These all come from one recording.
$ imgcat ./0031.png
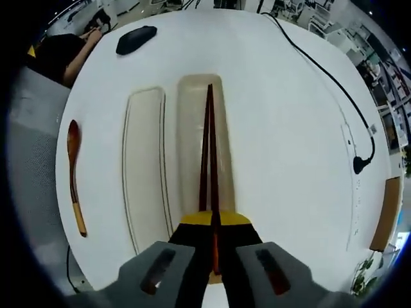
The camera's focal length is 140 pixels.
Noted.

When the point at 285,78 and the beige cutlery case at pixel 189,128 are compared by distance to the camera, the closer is the beige cutlery case at pixel 189,128.
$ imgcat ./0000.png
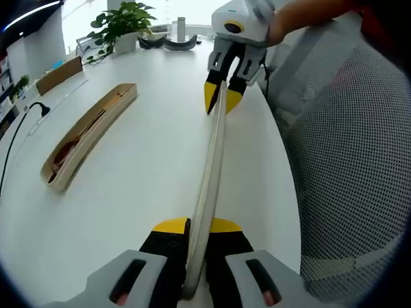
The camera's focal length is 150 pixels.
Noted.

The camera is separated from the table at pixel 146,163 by 15.6 centimetres.
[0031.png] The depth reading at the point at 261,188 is 14.2 centimetres.
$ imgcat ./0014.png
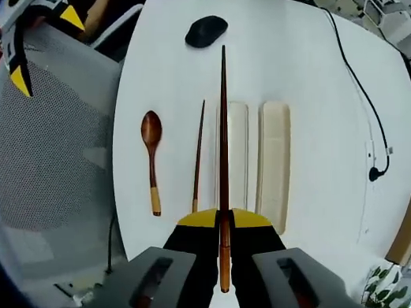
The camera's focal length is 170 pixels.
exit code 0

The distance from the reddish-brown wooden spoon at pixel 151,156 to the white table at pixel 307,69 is 36.8 centimetres.
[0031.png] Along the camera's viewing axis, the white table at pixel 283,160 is 15.1 centimetres out.
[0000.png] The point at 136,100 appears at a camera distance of 24.3 centimetres.
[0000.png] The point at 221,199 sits 13.8 centimetres from the camera.
